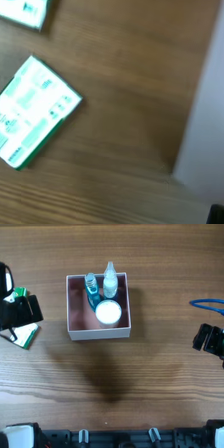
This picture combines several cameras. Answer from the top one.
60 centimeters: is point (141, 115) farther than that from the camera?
No.
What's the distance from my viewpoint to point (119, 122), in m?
Estimated at 0.269 meters.
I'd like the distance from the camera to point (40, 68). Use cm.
Close to 22.6 centimeters.
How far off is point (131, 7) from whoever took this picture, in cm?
Its depth is about 26.1 centimeters.
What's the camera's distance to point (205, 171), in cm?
Point (205, 171) sits about 23.3 centimeters away.
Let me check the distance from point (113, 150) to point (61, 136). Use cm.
About 5.2 centimeters apart.
